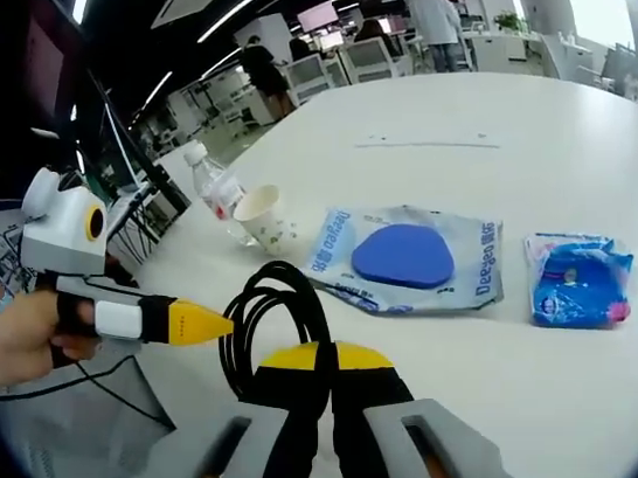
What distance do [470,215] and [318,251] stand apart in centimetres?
18.8

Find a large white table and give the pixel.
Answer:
(547, 149)

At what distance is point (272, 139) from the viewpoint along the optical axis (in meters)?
0.749

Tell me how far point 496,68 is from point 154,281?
10.440 feet

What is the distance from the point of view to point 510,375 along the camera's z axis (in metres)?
0.131

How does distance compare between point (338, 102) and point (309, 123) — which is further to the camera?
point (338, 102)

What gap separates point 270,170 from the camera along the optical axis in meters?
0.570

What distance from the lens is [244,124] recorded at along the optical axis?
4340 millimetres

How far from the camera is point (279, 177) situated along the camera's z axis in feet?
1.710

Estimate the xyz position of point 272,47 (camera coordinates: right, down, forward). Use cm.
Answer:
(-103.1, -418.9, 415.9)

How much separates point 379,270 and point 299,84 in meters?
2.842

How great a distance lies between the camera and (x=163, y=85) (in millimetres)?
3999

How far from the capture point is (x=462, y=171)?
1.019 ft

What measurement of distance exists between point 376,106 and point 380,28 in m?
2.213

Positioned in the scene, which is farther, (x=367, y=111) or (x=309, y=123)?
(x=309, y=123)

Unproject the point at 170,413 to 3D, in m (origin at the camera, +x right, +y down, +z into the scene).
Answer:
(-0.194, 0.226, 0.217)

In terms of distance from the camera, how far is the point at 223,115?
4.501 meters

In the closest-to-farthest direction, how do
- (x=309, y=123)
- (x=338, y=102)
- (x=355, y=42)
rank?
(x=309, y=123) < (x=338, y=102) < (x=355, y=42)
